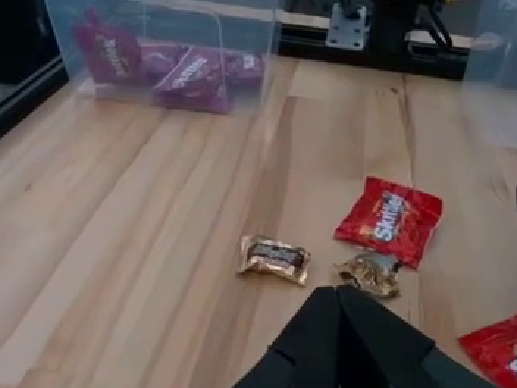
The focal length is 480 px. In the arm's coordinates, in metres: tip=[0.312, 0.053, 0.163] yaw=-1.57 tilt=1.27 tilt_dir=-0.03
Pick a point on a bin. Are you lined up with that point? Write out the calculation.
Bin: at (163, 21)
Going straight down, the gripper lands: below the image
Offset right in the image ≈ -0.126 m
Offset up in the image ≈ 0.402 m
Image right, in the arm's axes = (cos(yaw), sin(yaw)) = (cos(-1.57), sin(-1.57)) = (0.001, -1.000)
Image up, in the arm's axes = (-sin(yaw), cos(yaw)) = (1.000, 0.001)
Move = offset right × image right + offset up × image up = -0.126 × (0.001, -1.000) + 0.402 × (1.000, 0.001) = (0.402, 0.126) m
New position = tip + move = (0.312, 0.053) + (0.402, 0.126) = (0.714, 0.179) m
Length of the move = √(0.402² + 0.126²) = 0.421 m
Lined up (within 0.02 m)? 0.421 ≥ 0.02, so no
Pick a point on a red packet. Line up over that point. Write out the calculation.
Red packet: at (389, 224)
Going straight down, the gripper lands: below the image
Offset right in the image ≈ 0.084 m
Offset up in the image ≈ 0.227 m
Image right, in the arm's axes = (cos(yaw), sin(yaw)) = (cos(-1.57), sin(-1.57)) = (0.001, -1.000)
Image up, in the arm's axes = (-sin(yaw), cos(yaw)) = (1.000, 0.001)
Move = offset right × image right + offset up × image up = 0.084 × (0.001, -1.000) + 0.227 × (1.000, 0.001) = (0.227, -0.084) m
New position = tip + move = (0.312, 0.053) + (0.227, -0.084) = (0.539, -0.031) m
Length of the move = √(0.227² + (-0.084)²) = 0.242 m
Lined up already (within 0.02 m)? 0.242 ≥ 0.02, so no
